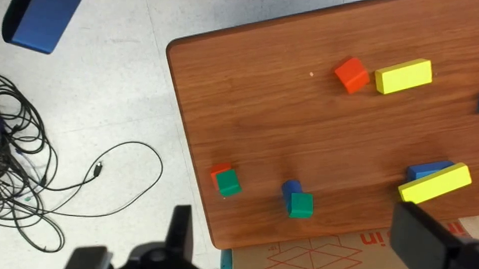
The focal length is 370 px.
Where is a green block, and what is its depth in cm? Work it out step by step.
Pixel: (227, 178)
Edges: (223, 171), (232, 195)
Apparent span = sqrt((232 - 223)^2 + (195 - 171)^2) = 26 px
True span ≈ 3.8 cm
Depth = focal length * true span / apparent span = 370 * 3.8 / 26 = 54.1 cm
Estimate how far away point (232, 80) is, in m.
0.524
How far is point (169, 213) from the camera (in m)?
1.524
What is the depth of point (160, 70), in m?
1.281
